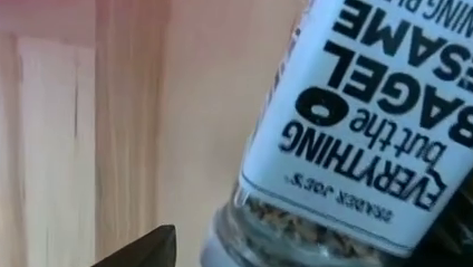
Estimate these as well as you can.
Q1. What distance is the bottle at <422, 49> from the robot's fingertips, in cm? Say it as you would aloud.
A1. Seven centimetres.

